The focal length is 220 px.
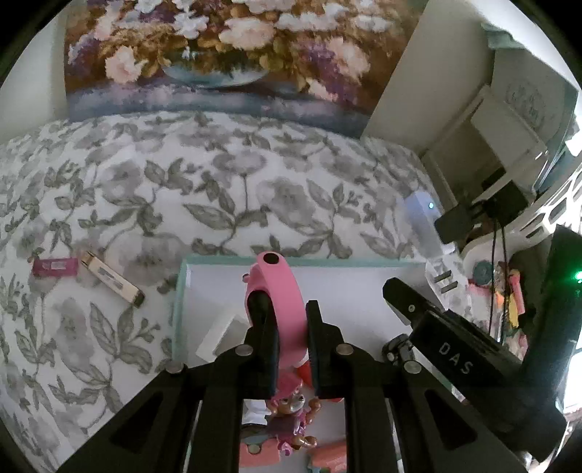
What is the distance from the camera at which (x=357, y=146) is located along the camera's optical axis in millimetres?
368

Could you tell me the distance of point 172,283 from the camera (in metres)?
0.19

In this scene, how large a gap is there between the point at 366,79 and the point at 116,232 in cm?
41.7

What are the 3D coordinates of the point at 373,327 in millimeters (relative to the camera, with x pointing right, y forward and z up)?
(92, 225, -85)

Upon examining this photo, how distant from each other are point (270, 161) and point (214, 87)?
6.53 inches

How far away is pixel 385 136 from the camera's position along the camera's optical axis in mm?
442

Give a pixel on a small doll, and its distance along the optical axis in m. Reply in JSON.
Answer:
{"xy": [291, 408], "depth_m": 0.140}

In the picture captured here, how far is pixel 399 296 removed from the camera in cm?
14.4

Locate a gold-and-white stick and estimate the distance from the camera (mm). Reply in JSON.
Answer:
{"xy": [113, 282], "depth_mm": 152}

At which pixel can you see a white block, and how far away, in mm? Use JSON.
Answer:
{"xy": [222, 335], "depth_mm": 154}

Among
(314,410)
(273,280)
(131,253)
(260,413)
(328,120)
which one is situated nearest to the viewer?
(273,280)

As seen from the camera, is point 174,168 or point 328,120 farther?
point 328,120

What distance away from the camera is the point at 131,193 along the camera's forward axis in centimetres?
20.7

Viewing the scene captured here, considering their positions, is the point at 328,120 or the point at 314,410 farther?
the point at 328,120

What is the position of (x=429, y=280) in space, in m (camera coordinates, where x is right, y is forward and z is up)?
(0.104, 0.142, -0.022)

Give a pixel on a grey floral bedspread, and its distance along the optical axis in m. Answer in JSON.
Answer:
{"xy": [218, 189], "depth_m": 0.243}

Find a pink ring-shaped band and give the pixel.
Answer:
(282, 291)

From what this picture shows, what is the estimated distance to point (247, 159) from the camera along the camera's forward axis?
0.27 meters

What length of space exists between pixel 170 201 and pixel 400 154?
1.481ft

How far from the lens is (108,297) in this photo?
160 millimetres

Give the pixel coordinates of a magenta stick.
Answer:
[55,267]

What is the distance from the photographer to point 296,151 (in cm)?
30.9

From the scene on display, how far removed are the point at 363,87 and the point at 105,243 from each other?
16.90 inches
